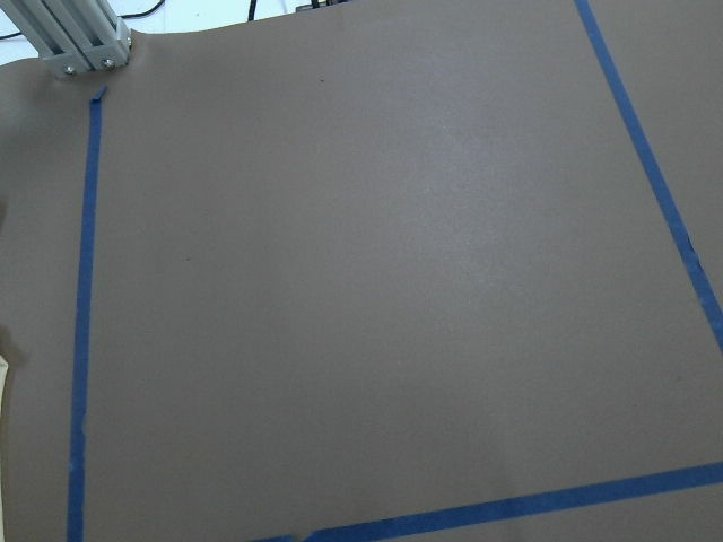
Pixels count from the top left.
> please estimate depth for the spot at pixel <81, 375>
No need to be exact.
34 cm
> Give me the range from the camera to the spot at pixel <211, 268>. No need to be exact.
36 cm
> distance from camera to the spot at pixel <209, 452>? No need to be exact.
31 cm
